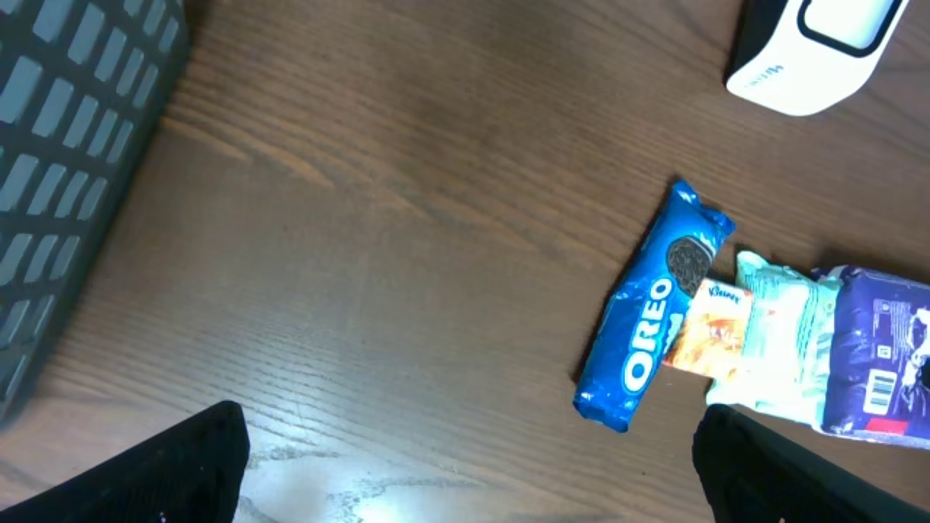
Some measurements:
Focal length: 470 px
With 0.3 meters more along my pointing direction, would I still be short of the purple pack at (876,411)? No.
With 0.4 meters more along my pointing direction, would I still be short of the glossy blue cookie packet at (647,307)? No.
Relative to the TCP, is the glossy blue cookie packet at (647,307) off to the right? Yes.
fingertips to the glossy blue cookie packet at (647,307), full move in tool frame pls Right by 0.132 meters, then down by 0.111 meters, then forward by 0.229 meters.
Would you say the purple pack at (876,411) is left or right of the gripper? Right!
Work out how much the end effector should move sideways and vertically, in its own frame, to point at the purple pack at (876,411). Right by 0.303 meters, then down by 0.180 meters.
